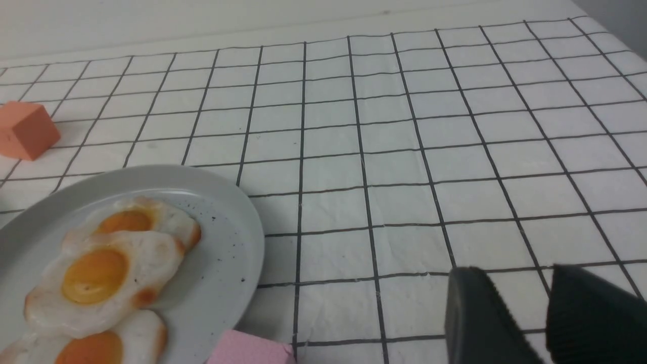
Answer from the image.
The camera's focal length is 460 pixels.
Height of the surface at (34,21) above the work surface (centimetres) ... 4.1
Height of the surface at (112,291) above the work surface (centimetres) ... 1.6
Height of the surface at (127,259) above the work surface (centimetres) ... 1.8
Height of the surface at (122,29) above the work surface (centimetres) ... 2.0
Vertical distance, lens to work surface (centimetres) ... 22.5
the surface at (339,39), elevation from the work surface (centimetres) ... 0.0
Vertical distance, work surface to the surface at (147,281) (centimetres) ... 1.9
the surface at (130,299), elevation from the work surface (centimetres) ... 1.7
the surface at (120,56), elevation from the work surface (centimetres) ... 0.0
